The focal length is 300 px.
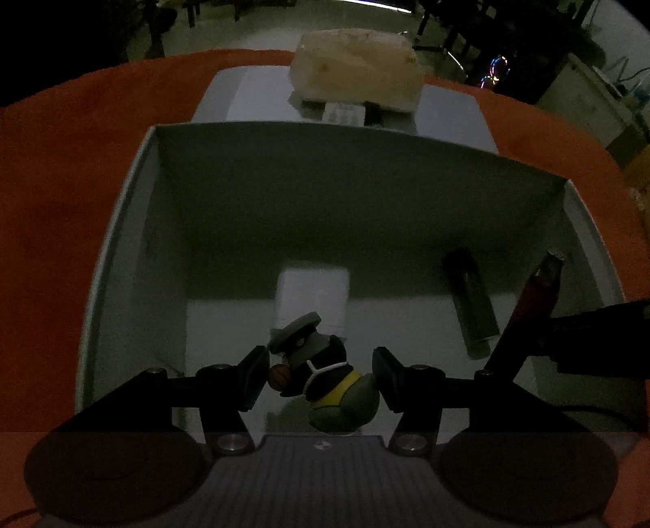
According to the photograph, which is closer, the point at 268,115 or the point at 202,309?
the point at 202,309

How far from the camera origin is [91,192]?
0.827 feet

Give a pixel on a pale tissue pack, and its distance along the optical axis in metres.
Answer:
(358, 77), 0.284 metres

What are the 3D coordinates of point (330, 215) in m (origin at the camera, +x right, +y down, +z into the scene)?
(0.003, -0.053, 0.232)

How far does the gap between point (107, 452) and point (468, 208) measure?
0.271 meters

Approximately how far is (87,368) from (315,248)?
0.671 ft

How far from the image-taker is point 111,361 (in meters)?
0.102

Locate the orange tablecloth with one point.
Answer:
(61, 182)

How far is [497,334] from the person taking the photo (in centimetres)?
23.6

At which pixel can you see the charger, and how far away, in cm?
(313, 293), 23.2 cm

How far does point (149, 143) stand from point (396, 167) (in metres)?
0.159

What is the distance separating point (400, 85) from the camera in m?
0.289

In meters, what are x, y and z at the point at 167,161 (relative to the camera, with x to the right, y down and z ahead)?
(-0.102, -0.079, 0.165)

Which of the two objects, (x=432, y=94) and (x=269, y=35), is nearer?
(x=432, y=94)

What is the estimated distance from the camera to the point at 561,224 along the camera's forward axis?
0.692 ft

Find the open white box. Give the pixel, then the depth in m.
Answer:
(121, 227), 0.116 m

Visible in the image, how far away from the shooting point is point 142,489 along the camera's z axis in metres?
0.040

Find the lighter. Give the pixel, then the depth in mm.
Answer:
[536,293], 169 mm

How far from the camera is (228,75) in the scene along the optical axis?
339 millimetres

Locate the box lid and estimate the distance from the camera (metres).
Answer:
(451, 118), 0.343 metres

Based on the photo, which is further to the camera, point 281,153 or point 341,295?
point 341,295

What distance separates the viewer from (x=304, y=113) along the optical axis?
0.319 metres

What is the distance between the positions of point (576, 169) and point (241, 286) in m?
0.619
